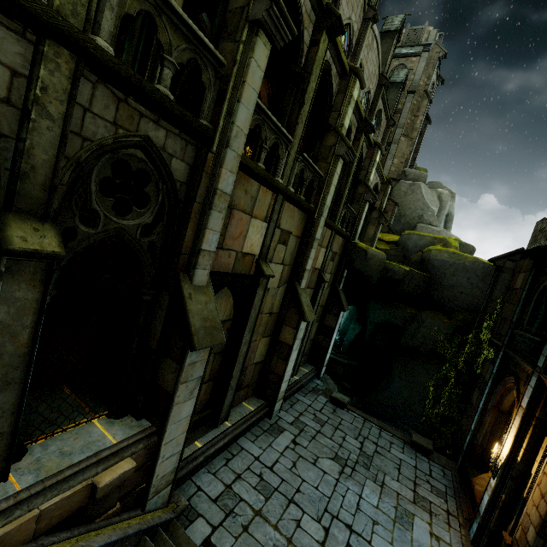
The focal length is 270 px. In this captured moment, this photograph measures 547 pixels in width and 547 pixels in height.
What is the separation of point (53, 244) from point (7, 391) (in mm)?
2178

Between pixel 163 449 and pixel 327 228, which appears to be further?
pixel 327 228

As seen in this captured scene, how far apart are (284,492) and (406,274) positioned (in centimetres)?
1483

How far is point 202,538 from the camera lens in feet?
20.7

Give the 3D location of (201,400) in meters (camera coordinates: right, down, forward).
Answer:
(-2.24, 3.94, 8.50)

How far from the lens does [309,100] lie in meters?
8.61

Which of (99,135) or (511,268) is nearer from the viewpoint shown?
(99,135)

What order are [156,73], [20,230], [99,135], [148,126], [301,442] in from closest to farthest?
[20,230] → [99,135] → [148,126] → [156,73] → [301,442]

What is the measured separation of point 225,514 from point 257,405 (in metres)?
4.24

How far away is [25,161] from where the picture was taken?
3506 millimetres

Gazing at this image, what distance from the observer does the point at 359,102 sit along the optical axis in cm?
1234

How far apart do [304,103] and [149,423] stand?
9580mm

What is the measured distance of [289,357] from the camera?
11.0m

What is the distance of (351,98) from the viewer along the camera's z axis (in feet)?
34.9

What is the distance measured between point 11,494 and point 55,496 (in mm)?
569

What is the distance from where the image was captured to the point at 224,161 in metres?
5.71

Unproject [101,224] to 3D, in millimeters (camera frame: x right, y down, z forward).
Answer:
(-2895, -826, 4598)

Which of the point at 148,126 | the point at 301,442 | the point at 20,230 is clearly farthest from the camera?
the point at 301,442

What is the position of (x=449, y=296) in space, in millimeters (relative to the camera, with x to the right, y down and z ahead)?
(11850, 1528, 18453)

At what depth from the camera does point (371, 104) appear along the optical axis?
72.3ft

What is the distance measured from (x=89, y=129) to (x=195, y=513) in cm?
858

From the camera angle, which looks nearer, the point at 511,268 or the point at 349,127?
the point at 349,127

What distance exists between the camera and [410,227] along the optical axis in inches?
1069
